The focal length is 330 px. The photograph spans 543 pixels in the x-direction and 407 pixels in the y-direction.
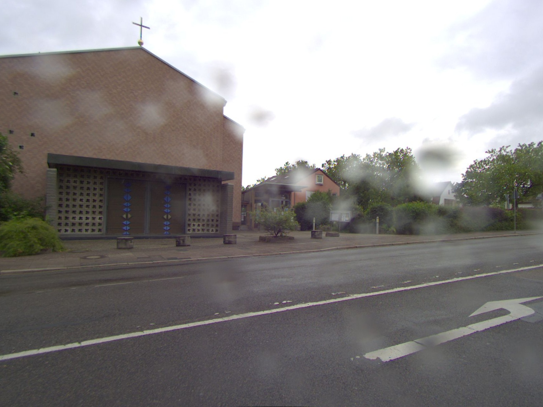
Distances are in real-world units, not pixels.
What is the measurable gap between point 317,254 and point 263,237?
5426 mm

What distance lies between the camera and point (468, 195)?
184 feet

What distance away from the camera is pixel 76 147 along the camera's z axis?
20.7 metres

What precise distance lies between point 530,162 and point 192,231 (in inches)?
1994

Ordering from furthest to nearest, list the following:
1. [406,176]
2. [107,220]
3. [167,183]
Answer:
[406,176] → [167,183] → [107,220]

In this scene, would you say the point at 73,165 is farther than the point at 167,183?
No

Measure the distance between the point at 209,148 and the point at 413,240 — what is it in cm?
1570

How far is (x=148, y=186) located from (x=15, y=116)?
822cm

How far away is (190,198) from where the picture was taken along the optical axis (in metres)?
20.7

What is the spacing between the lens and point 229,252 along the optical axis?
12.2 metres

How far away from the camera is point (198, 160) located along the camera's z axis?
24.7m

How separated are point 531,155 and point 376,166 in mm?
24361

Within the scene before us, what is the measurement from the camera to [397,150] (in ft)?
221

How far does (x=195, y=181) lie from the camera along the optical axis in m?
20.9

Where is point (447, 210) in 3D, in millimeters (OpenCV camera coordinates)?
(12524, 514, 23612)

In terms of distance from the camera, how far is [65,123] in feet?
66.8

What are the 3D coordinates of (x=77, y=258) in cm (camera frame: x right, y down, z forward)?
(-582, 161, 1014)

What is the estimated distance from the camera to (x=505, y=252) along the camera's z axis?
439 inches

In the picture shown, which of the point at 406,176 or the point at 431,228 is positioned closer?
the point at 431,228

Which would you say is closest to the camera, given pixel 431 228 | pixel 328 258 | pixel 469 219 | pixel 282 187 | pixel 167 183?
pixel 328 258

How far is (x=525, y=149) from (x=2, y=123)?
205 feet

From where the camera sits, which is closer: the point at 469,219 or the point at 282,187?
the point at 469,219

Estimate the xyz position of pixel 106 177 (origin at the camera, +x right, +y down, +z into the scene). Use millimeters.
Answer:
(-8980, -1368, 18345)
